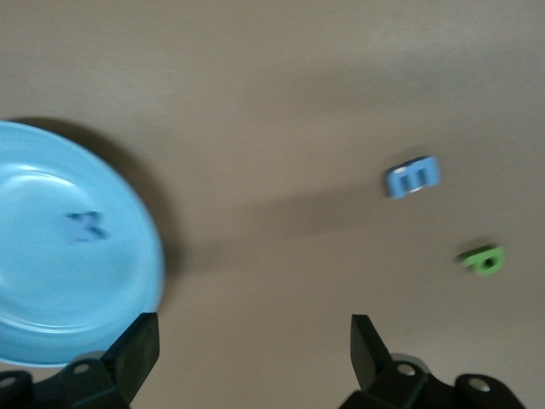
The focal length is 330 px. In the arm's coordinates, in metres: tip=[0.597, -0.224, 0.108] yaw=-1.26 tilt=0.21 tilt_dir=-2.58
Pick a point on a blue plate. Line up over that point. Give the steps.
Blue plate: at (82, 253)
Where the gripper would land: (255, 243)
Error right in the picture ≈ -0.139 m
Error up in the picture ≈ -0.002 m
Picture right, in the arm's axes = (cos(yaw), sin(yaw)) = (cos(-1.26), sin(-1.26)) = (0.306, -0.952)
Picture up, in the arm's axes = (-sin(yaw), cos(yaw)) = (0.952, 0.306)
Move = error right × picture right + error up × picture up = -0.139 × (0.306, -0.952) + (-0.002) × (0.952, 0.306) = (-0.044, 0.132) m
New position = tip + move = (0.597, -0.224) + (-0.044, 0.132) = (0.553, -0.092) m
Length of the move = √((-0.044)² + 0.132²) = 0.139 m
Lined up to begin with (within 0.02 m)? 0.139 ≥ 0.02, so no
